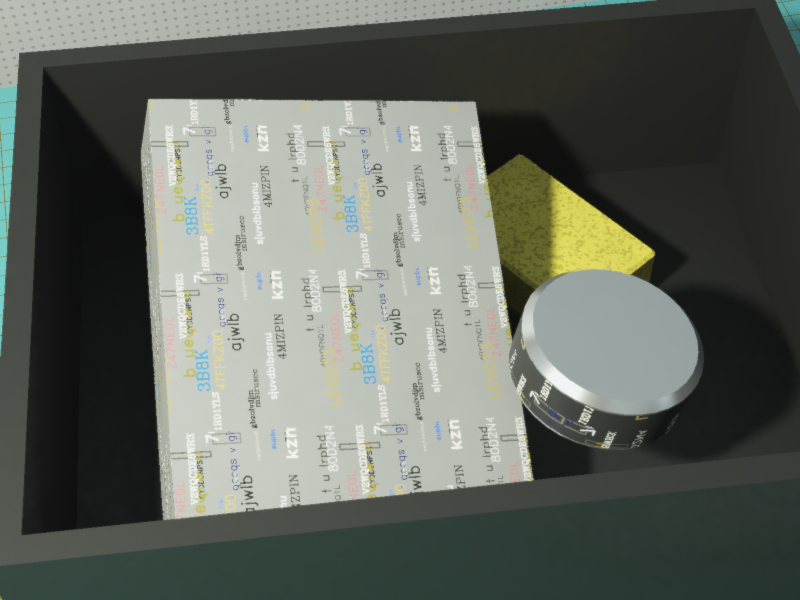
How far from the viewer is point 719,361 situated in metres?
0.766

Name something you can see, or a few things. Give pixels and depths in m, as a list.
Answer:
- can [605,358]: 0.640 m

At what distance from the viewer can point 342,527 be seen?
0.569 m

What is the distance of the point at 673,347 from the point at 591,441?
5.7cm

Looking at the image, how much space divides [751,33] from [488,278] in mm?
218

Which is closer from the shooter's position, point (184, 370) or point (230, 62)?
point (184, 370)

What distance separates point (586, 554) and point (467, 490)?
6.8 centimetres

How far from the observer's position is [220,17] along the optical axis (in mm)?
1202

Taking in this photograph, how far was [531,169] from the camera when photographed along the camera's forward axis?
31.57 inches

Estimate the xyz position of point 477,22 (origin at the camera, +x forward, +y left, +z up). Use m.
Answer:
(0.760, -0.041, 0.146)

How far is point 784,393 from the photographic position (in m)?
0.753

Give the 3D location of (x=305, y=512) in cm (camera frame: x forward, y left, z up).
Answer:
(57.4, 3.8, -8.5)

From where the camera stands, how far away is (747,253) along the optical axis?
2.669 feet

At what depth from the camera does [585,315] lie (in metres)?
0.655

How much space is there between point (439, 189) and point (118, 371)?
20.1cm

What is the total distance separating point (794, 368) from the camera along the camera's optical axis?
76.1 cm

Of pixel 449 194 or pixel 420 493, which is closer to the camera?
pixel 420 493

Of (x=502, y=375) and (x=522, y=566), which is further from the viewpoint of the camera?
(x=502, y=375)
